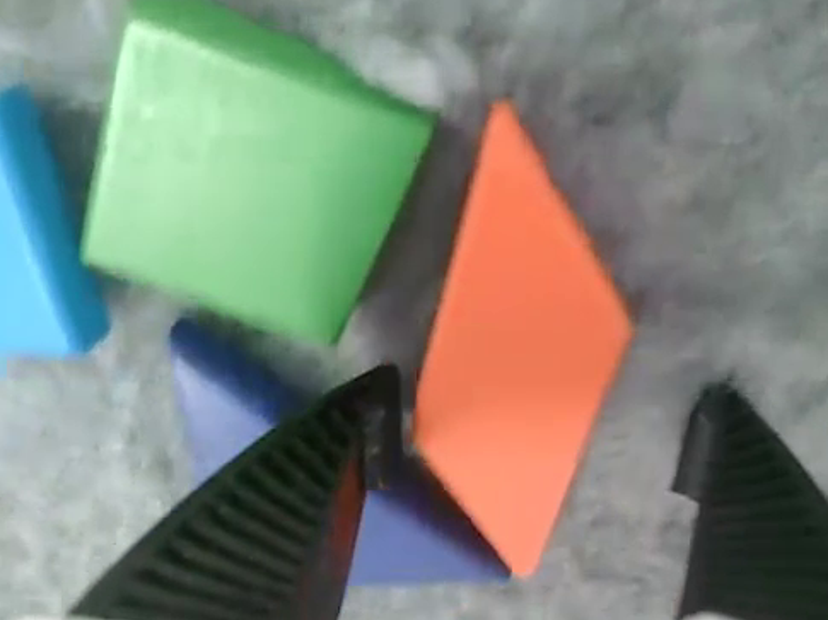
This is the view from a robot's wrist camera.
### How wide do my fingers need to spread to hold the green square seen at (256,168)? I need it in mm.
roughly 34 millimetres

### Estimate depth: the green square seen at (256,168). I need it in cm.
roughly 8.9 centimetres

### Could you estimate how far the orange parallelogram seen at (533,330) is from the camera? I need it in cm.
roughly 9.7 centimetres

